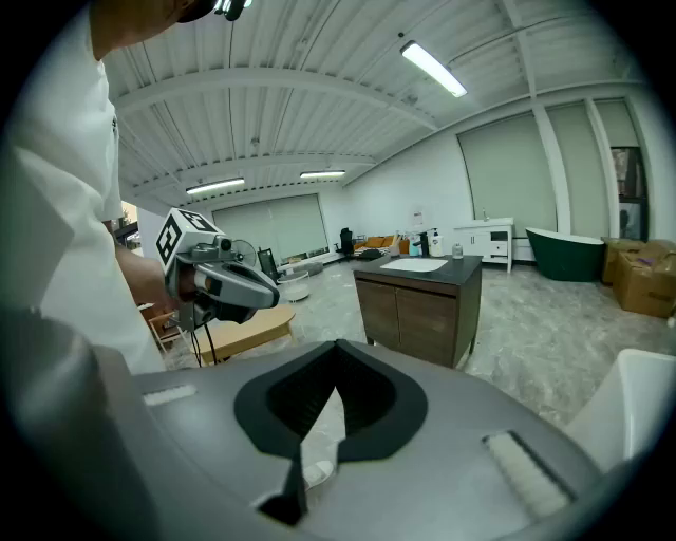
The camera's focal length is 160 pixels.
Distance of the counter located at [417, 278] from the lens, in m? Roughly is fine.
0.78
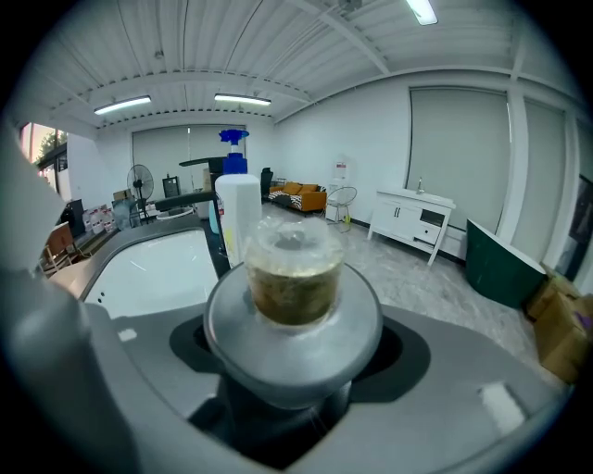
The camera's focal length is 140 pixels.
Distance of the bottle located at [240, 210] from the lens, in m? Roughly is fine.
0.15
